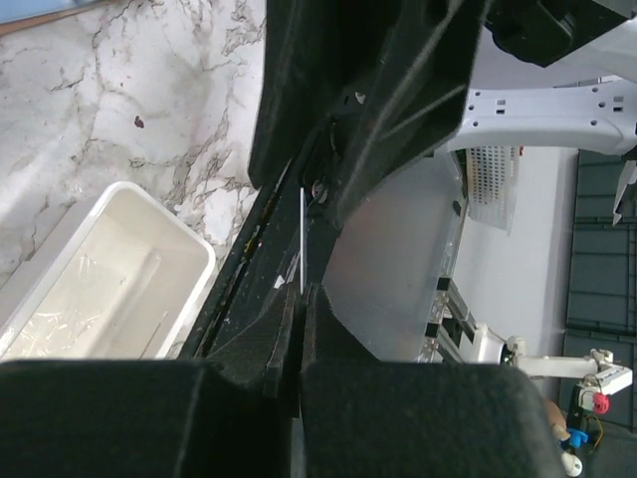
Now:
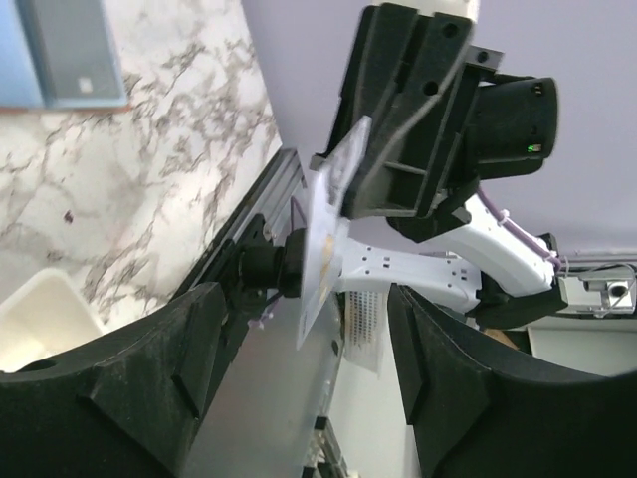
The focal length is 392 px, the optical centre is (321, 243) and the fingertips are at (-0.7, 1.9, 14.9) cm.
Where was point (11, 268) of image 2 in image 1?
[101, 181]
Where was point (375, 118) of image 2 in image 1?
out of view
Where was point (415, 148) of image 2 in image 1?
out of view
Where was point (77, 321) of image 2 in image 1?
[164, 225]
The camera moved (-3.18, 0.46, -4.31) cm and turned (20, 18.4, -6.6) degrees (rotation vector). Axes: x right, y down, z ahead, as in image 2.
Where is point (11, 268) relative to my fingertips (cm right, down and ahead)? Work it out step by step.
Match in image 1: (101, 181)
Lens distortion: small
Corrected for the turn = (101, 181) rotated by (-20, -18.4, 6.6) degrees = (-104, 281)
Parallax in x = -104 - 11 = -115 px
Pixels from centre = -104 - 321 = -425 px
Depth = (focal length * move right - pixels from centre * move ahead) / parallax = (392 * (-3.18) - (-425) * (-4.31)) / (-115) = (-1246.56 - 1831.75) / (-115) = -3078.31 / (-115) = 26.8 cm
Right of the camera: about -21.6 cm
Down from the camera: about 1.7 cm
Offset = (right, down, depth) - fingertips = (-21.6, 1.7, 26.8) - (-0.7, 1.9, 14.9) = (-20.9, -0.2, 11.9) cm
Between the fingers? no
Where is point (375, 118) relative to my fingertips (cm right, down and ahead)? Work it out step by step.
Match in image 1: out of view, so can't triangulate
Depth: about 17.4 cm
Right of the camera = (x - centre x) * depth / focal length = (375 - 321) * 17.4 / 392 = 2.4 cm
Down from the camera = (y - centre y) * depth / focal length = (118 - 243) * 17.4 / 392 = -5.5 cm
Offset = (right, down, depth) - fingertips = (2.4, -5.5, 17.4) - (-0.7, 1.9, 14.9) = (3.1, -7.4, 2.5) cm
Between the fingers? no
